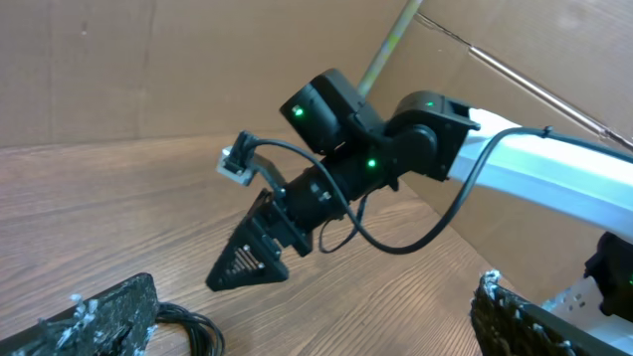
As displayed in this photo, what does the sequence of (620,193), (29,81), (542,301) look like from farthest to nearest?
1. (542,301)
2. (29,81)
3. (620,193)

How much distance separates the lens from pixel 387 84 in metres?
1.09

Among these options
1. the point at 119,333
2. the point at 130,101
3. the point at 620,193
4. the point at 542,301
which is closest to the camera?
the point at 119,333

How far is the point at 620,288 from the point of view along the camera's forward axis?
0.916 feet

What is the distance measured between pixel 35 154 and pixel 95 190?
0.12 metres

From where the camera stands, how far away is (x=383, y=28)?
972 millimetres

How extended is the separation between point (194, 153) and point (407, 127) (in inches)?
23.60

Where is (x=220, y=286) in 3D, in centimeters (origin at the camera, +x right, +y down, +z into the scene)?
(-9.3, 10.6, 31.4)

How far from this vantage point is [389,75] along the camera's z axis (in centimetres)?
108.6

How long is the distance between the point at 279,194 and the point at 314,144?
6.0 centimetres

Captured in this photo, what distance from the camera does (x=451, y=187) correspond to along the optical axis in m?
0.99

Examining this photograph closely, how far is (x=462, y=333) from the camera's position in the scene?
689 millimetres

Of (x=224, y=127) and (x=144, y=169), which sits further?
(x=224, y=127)

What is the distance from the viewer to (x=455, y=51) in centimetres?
92.5

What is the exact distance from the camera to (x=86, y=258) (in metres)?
0.48

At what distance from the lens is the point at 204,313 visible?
1.608ft

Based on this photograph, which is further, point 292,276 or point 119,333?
point 292,276

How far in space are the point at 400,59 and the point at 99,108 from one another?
0.85 meters

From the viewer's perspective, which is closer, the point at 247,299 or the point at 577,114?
the point at 247,299

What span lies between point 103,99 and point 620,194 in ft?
2.47

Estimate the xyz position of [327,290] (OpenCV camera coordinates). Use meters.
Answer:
(0.022, 0.217, 0.622)

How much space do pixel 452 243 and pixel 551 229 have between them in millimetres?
249

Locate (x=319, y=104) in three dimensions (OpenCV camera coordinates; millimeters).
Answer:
(3, -69, 305)
